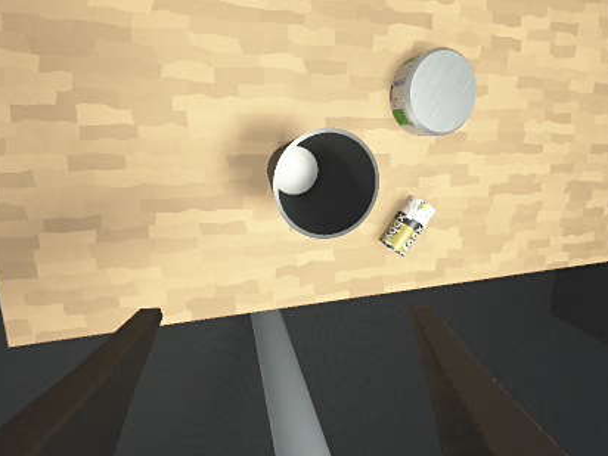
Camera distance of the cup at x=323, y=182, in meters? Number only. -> 0.299
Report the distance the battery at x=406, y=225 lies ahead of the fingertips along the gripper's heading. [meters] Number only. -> 0.202
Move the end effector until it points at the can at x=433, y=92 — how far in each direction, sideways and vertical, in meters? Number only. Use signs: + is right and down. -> [0.127, -0.024]
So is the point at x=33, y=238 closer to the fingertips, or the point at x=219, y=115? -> point at x=219, y=115
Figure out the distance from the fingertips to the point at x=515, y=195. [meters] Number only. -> 0.409
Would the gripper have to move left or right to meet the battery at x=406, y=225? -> right
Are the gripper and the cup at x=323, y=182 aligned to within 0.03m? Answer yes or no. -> No.
